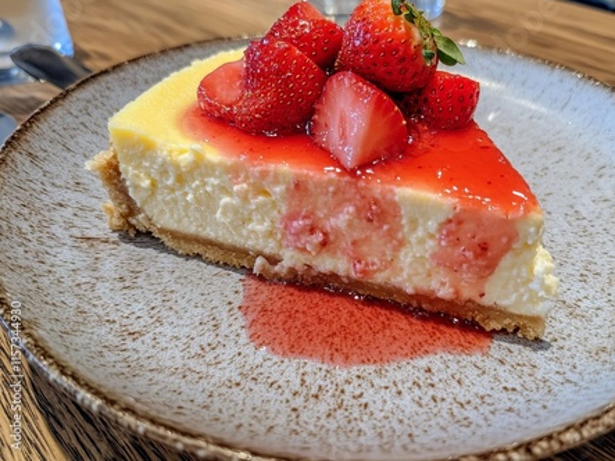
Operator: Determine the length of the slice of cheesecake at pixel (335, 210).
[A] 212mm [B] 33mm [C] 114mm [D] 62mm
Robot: [C]
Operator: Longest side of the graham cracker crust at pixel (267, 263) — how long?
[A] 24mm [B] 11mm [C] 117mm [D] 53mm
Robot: [C]
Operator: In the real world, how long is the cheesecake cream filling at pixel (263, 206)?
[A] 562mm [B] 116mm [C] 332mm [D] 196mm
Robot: [B]
